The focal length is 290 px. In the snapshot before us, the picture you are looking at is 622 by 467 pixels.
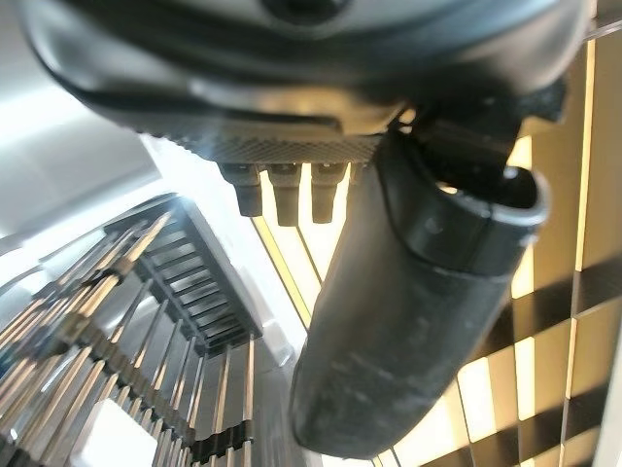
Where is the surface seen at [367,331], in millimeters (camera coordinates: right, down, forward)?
(9, 18, 62)

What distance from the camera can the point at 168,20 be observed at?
0.040m

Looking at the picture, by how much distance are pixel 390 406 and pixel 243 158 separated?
73 mm

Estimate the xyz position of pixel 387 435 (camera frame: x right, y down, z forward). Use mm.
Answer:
(16, 47, 73)

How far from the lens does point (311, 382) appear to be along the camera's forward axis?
0.253ft

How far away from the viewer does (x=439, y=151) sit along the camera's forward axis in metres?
0.055

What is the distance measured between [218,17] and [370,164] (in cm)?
3.5

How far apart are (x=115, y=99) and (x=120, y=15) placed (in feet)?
0.053

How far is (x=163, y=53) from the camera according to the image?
0.142 feet

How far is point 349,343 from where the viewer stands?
65 millimetres

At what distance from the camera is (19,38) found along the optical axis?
25.8 centimetres

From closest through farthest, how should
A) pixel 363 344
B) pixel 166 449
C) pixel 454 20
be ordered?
pixel 454 20
pixel 363 344
pixel 166 449

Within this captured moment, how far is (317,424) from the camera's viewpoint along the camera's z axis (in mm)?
79

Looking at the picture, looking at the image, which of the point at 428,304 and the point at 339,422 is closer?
the point at 428,304

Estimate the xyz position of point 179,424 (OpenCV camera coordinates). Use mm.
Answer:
(-126, 156, 259)

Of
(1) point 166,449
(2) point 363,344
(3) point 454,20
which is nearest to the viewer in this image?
(3) point 454,20

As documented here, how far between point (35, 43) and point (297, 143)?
49mm

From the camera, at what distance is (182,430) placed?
25.8 centimetres

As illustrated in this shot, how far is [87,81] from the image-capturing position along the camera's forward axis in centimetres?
4.8

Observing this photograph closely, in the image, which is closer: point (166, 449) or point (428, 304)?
point (428, 304)

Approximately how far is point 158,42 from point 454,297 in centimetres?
6.1

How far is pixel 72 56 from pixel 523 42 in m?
0.067

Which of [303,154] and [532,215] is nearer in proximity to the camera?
[532,215]
